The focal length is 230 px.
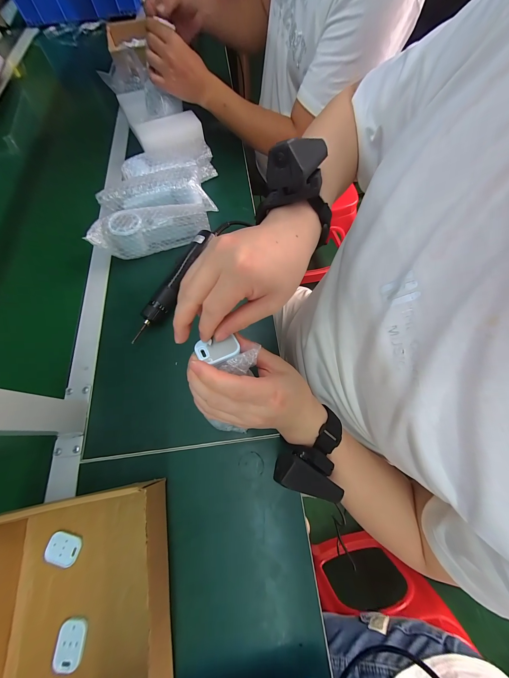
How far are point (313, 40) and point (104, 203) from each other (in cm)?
50.4

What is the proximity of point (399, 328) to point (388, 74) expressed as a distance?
25.6 centimetres

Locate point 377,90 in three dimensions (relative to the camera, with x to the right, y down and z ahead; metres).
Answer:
(0.127, -0.258, 0.241)

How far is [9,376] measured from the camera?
15.54 inches

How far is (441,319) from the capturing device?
0.575 feet

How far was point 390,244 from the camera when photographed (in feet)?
0.708

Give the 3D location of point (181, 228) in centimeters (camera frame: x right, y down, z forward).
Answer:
(-13.2, -20.1, 42.2)

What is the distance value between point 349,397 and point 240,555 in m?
0.230

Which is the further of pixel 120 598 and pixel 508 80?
pixel 120 598

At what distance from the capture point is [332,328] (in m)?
0.288

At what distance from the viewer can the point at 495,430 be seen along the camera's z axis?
151 millimetres

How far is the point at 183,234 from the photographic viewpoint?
43.4 cm

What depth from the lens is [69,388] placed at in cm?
36.5

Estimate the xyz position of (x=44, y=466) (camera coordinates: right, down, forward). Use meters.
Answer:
(-0.290, 0.176, 0.321)

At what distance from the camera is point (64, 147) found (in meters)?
1.034

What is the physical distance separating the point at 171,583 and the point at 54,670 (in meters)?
0.135

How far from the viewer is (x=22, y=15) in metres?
1.037

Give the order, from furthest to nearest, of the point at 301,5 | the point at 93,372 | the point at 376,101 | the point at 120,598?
1. the point at 301,5
2. the point at 93,372
3. the point at 120,598
4. the point at 376,101

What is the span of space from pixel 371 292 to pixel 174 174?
437mm

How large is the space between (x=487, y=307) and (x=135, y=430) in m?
0.408

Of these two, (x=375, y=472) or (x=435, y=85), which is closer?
(x=435, y=85)

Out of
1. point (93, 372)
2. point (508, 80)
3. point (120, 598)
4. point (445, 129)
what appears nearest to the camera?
point (508, 80)
